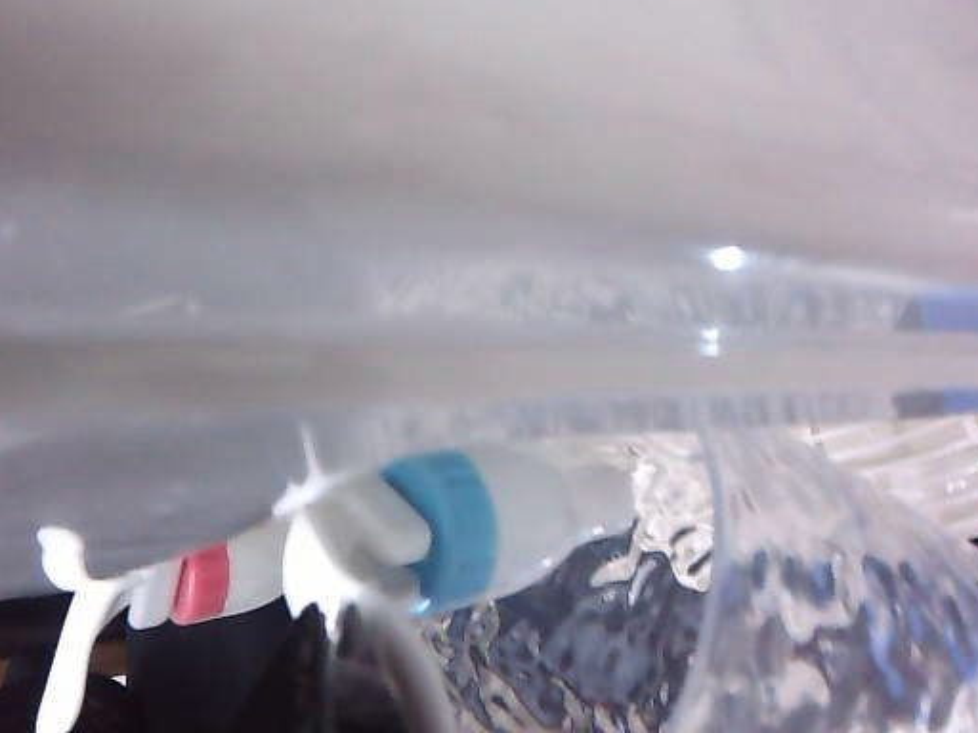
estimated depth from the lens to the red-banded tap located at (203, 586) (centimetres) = 20.6
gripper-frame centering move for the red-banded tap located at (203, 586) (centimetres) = 4.0 left; 8.9 down
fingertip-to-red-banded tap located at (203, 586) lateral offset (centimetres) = 4.0 left
